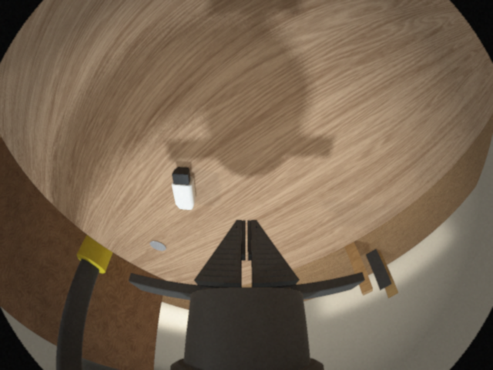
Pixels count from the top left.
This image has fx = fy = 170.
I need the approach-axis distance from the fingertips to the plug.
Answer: 32 millimetres.
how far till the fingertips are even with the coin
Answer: 38 millimetres.
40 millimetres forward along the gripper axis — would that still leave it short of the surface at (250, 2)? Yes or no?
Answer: Yes.
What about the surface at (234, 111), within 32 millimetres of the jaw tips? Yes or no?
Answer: No.
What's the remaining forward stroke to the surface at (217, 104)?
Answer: 49 millimetres.
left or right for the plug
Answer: Left.
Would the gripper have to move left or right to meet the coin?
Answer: Left.
